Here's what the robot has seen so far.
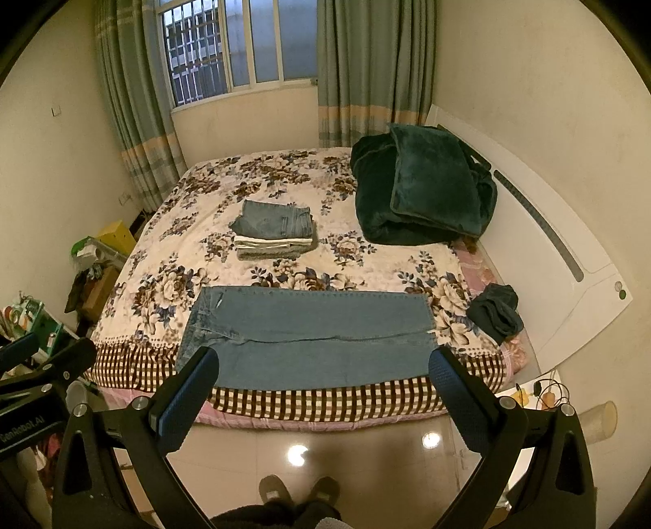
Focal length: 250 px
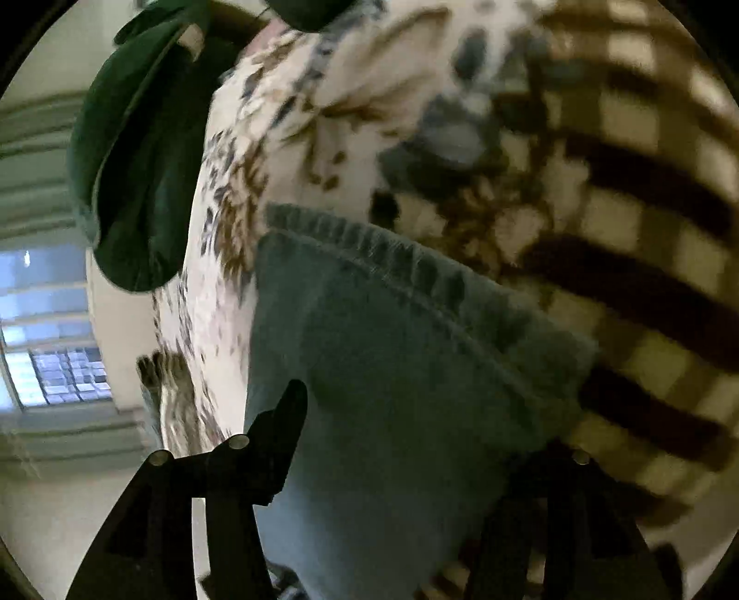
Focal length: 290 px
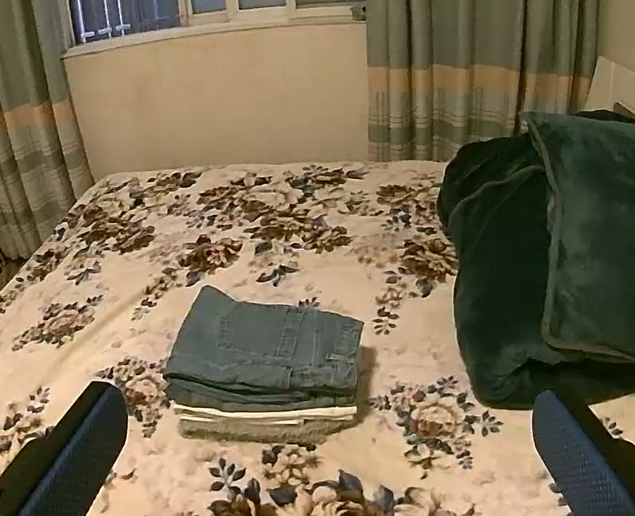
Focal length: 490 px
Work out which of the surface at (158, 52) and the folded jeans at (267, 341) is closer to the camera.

I'd say the folded jeans at (267, 341).

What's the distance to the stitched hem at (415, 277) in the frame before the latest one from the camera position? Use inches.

That's 3.4in.

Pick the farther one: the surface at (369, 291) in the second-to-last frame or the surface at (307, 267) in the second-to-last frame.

It would be the surface at (307, 267) in the second-to-last frame.

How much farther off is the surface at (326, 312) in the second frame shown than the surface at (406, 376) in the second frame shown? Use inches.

0.8in farther.

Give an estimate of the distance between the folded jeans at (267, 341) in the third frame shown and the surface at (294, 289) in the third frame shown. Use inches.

13.2in

